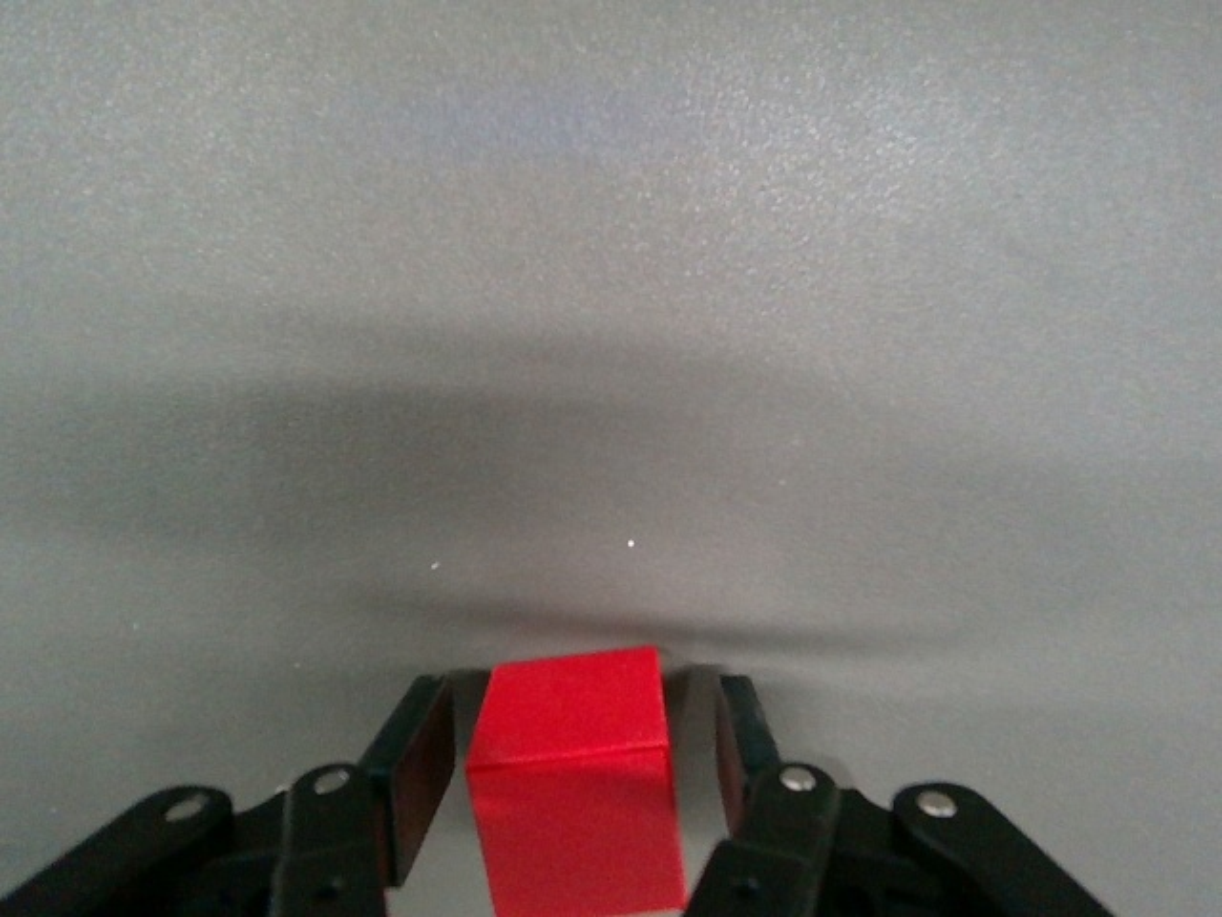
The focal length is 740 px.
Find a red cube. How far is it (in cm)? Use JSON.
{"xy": [575, 805], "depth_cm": 12.3}
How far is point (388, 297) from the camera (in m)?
0.14
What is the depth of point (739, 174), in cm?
14.0
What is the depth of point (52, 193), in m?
0.14
